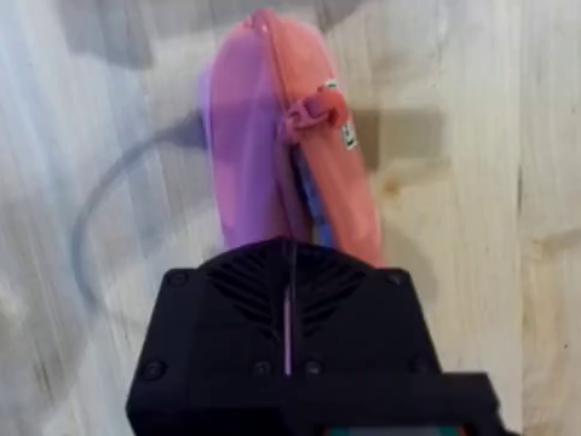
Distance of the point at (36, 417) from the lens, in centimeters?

31.7 centimeters, roughly.

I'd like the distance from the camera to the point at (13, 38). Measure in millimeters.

I'd say 253 millimeters.

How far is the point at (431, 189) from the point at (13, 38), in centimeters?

roughly 26.9 centimeters

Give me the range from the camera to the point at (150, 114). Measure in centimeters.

Its depth is about 26.8 centimeters.

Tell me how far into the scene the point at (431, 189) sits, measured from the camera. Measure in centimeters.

Roughly 28.9 centimeters.

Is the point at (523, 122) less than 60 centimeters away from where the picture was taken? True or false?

true

